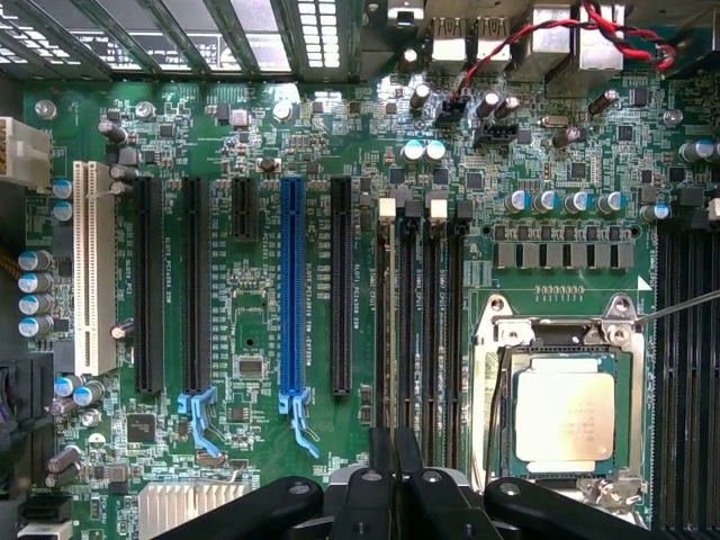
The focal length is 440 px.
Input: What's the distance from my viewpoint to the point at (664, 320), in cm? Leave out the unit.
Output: 19.6
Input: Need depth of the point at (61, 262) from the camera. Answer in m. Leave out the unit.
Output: 0.188
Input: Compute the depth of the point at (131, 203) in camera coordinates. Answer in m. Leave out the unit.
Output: 0.188
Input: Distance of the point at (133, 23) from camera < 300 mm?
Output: yes
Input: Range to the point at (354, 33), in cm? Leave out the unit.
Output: 15.3
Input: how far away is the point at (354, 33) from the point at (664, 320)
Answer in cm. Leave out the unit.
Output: 17.8
